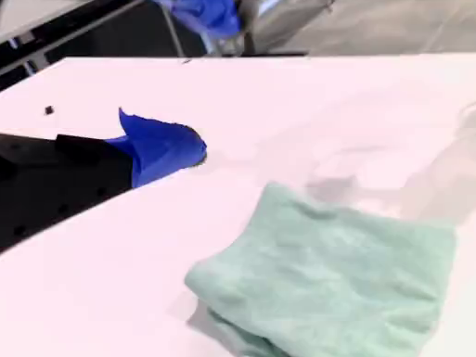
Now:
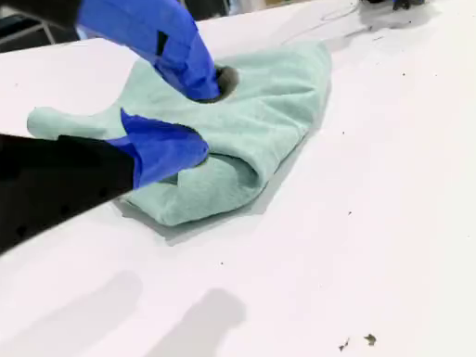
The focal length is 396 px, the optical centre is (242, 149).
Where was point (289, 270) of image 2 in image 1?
out of view
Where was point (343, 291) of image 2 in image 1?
out of view
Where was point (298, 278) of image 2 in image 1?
out of view
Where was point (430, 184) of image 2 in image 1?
out of view
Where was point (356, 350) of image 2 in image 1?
out of view
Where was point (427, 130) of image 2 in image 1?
out of view
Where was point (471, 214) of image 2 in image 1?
out of view
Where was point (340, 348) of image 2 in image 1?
out of view
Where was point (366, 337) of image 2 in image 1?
out of view
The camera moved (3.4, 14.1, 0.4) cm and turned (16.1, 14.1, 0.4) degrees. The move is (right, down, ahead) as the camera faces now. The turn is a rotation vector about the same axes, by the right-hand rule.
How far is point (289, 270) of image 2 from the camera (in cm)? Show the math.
In image 1: out of view, so can't triangulate
Depth by eye: about 19.1 cm
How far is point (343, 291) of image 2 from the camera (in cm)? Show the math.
In image 1: out of view, so can't triangulate
Depth by eye: about 17.4 cm
